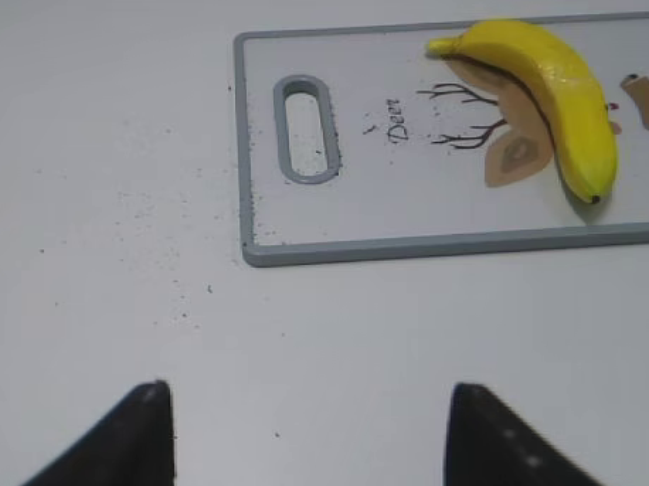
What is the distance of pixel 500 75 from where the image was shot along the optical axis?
51.5cm

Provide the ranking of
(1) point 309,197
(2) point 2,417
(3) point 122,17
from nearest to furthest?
(2) point 2,417, (1) point 309,197, (3) point 122,17

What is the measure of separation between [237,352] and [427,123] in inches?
8.42

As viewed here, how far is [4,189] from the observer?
1.475 feet

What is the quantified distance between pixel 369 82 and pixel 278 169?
4.29 inches

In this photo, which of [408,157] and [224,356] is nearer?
[224,356]

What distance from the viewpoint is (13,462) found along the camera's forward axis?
13.11 inches

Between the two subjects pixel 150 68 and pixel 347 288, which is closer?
pixel 347 288

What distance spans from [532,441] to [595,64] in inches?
19.24

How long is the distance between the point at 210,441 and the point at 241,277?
0.101 metres

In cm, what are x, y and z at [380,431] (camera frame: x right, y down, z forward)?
(2.8, 9.4, 34.6)

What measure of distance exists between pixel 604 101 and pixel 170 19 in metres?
0.341

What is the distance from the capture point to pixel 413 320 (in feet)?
1.271

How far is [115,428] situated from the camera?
0.318 feet

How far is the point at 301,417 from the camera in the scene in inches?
13.78

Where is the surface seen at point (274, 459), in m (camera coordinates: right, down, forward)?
(-0.024, 0.105, 0.336)

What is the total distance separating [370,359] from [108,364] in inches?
5.52

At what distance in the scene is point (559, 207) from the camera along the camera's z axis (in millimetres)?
433

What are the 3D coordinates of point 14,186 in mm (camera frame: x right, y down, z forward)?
(-203, -37, 452)

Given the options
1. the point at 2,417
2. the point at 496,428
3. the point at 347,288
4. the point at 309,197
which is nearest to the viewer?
the point at 496,428

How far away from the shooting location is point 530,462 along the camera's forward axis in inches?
3.60

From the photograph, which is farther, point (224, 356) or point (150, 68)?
point (150, 68)

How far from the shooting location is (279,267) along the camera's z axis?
41.1 centimetres
